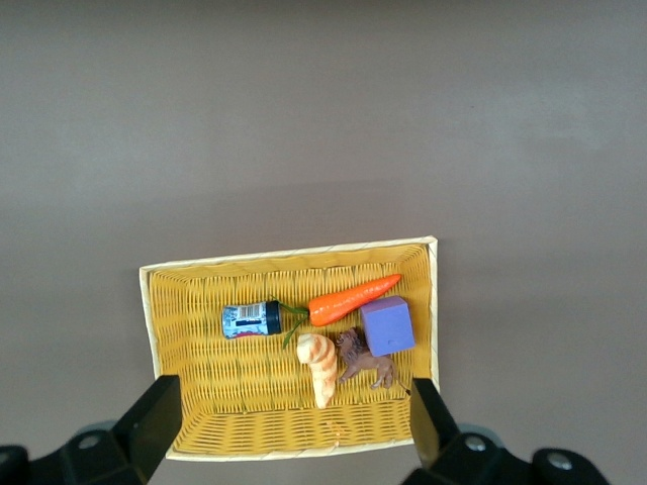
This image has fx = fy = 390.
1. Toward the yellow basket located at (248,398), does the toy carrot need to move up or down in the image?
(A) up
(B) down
B
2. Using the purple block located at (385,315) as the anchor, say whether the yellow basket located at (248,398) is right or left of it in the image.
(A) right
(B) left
B
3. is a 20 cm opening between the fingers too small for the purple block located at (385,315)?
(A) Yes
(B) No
B
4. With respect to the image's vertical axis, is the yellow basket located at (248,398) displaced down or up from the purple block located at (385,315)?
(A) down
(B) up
A
